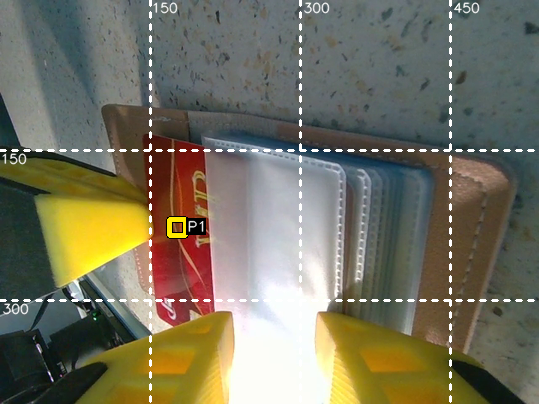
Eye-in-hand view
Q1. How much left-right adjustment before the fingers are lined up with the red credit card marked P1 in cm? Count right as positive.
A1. -3.8

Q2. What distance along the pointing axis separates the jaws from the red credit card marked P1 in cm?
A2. 4.3

